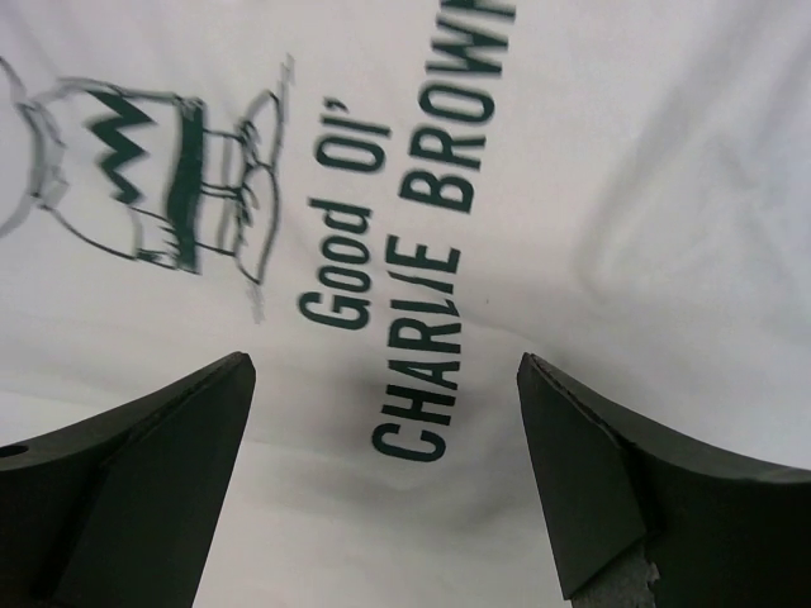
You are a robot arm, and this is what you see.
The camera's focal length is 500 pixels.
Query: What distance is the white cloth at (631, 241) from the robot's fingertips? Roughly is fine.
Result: 4 inches
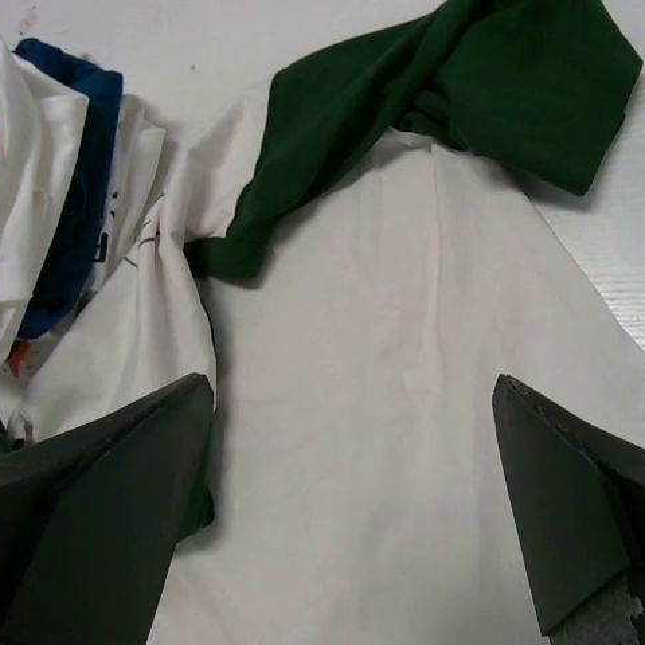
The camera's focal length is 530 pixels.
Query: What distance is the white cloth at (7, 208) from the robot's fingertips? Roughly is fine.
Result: 12 inches
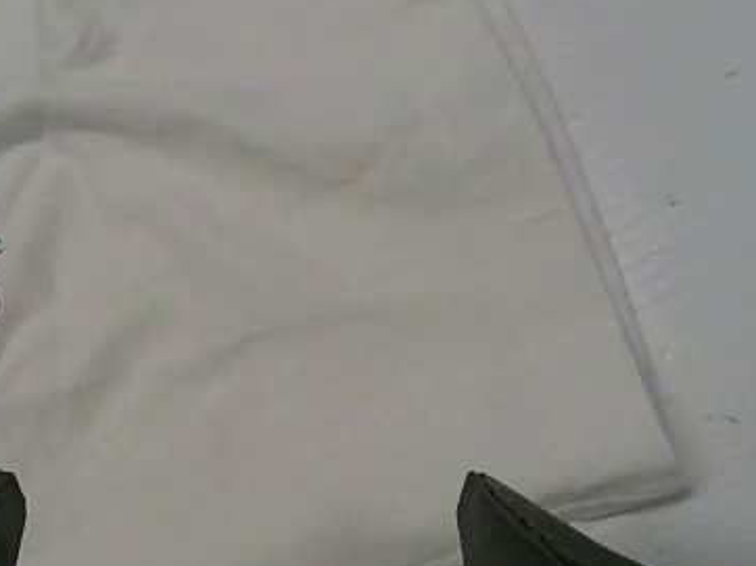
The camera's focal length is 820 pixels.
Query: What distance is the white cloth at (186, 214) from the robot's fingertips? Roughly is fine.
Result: 5 inches
